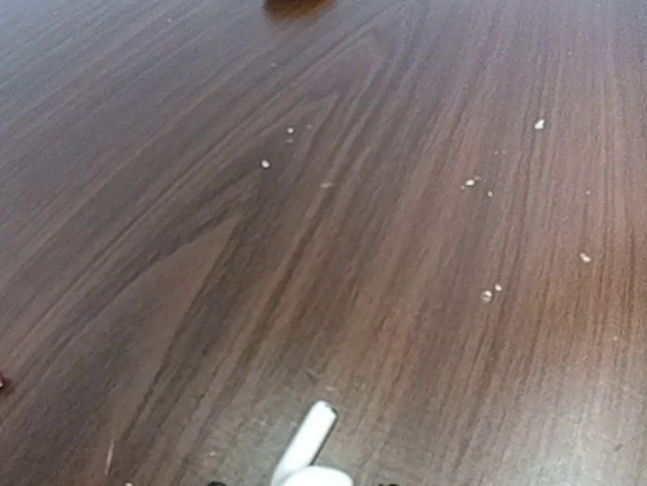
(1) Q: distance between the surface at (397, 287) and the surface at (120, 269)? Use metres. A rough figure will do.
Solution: 0.09 metres
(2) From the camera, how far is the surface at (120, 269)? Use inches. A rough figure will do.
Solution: 5 inches
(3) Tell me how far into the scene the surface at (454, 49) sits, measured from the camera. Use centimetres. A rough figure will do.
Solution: 24 centimetres
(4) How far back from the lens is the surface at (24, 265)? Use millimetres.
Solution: 137 millimetres
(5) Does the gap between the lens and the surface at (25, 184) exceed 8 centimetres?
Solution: Yep
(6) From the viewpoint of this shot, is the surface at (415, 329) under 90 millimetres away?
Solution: Nope
